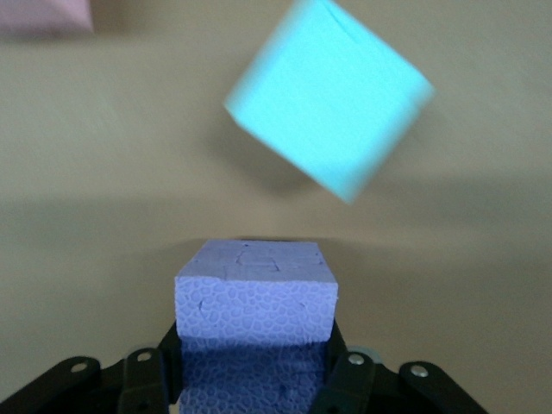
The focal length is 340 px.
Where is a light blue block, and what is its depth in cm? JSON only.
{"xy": [326, 94], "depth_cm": 13.3}
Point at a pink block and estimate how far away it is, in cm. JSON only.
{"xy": [45, 17], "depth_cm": 18.1}
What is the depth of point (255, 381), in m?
0.131
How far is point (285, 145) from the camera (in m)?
0.136
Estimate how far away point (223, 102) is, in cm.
19.1
